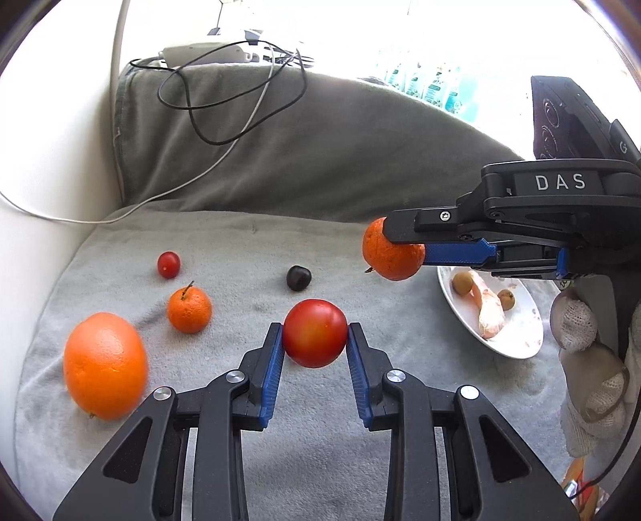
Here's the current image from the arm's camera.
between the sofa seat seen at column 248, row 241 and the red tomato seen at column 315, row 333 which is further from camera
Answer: The sofa seat.
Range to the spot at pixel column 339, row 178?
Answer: 32.9 cm.
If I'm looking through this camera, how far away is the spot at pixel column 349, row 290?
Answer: 24.5 cm.
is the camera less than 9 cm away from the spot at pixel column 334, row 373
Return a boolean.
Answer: False
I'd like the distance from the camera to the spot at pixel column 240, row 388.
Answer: 7.5 cm.
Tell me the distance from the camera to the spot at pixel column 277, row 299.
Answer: 22.1 cm.
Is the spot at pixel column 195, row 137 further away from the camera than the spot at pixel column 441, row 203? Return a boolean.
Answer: False
